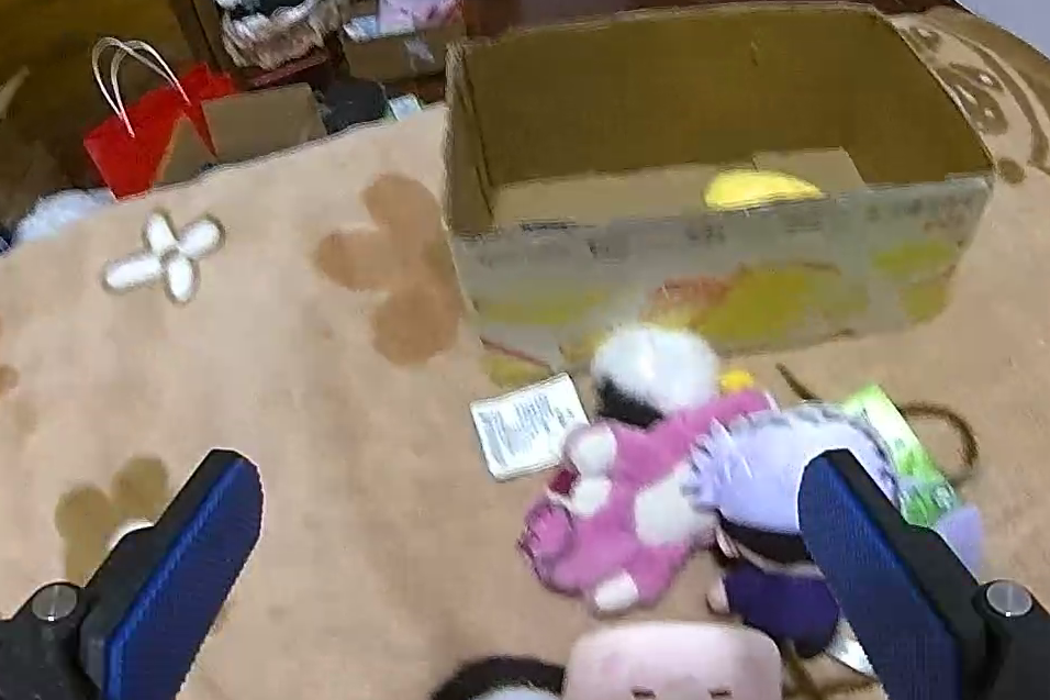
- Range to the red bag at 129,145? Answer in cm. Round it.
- 78 cm
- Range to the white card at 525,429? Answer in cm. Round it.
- 31 cm
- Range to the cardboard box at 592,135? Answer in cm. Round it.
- 39 cm
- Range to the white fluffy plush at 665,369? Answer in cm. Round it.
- 28 cm
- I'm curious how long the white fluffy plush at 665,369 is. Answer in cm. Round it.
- 5 cm
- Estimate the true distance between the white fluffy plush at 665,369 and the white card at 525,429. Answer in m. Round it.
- 0.08 m
